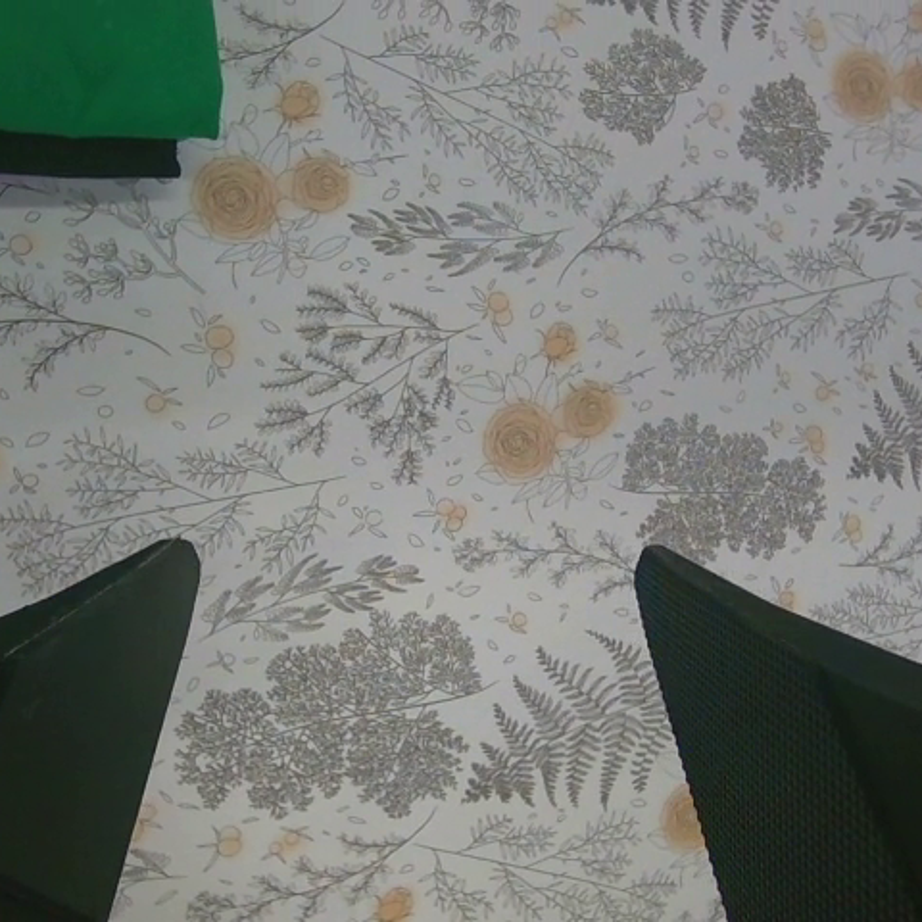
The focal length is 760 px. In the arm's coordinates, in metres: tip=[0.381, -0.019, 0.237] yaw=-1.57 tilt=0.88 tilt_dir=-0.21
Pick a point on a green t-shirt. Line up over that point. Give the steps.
Green t-shirt: pixel (75, 68)
Spot straight below the gripper: (302, 495)
Offset right in the picture ~ -0.090 m
Offset up in the picture ~ 0.160 m
Picture right, in the arm's axes = (cos(yaw), sin(yaw)) = (cos(-1.57), sin(-1.57)) = (0.001, -1.000)
Picture up, in the arm's axes = (-sin(yaw), cos(yaw)) = (1.000, 0.001)
Move = offset right * picture right + offset up * picture up = -0.090 * (0.001, -1.000) + 0.160 * (1.000, 0.001) = (0.160, 0.090) m
Target = tip + move = (0.381, -0.019) + (0.160, 0.090) = (0.541, 0.071) m
Length of the move = sqrt(0.160**2 + 0.090**2) = 0.184 m
Already lined up (within 0.02 m)? 0.184 >= 0.02, so no
